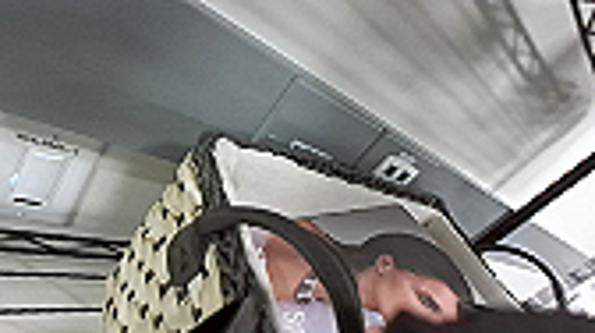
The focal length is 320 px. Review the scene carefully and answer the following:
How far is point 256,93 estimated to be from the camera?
264 millimetres

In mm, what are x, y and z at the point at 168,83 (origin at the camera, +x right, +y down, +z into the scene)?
(-93, -68, 235)

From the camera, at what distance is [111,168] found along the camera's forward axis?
0.314 meters

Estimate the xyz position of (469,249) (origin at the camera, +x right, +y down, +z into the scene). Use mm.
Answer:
(226, 96, 408)

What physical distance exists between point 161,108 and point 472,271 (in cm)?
40.3

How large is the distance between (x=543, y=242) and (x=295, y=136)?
0.887 m

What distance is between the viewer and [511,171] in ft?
2.000

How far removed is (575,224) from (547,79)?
719 millimetres

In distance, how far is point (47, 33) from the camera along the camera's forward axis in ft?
0.630

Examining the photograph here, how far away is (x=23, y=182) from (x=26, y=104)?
0.112 metres

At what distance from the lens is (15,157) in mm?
275

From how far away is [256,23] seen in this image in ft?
0.878

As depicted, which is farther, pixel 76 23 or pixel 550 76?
pixel 550 76

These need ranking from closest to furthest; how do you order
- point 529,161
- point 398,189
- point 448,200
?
point 398,189, point 448,200, point 529,161

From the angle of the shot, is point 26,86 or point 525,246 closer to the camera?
point 26,86

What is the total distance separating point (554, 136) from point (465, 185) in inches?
9.37

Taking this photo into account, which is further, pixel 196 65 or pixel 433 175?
pixel 433 175

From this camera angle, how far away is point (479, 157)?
53.7 centimetres

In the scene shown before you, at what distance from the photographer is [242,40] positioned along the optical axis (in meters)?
0.233

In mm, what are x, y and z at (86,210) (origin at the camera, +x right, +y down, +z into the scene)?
(-218, 37, 333)

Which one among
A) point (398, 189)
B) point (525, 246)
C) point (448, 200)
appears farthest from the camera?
point (525, 246)

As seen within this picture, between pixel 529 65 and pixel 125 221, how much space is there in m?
0.551

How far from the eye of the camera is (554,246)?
0.914 metres
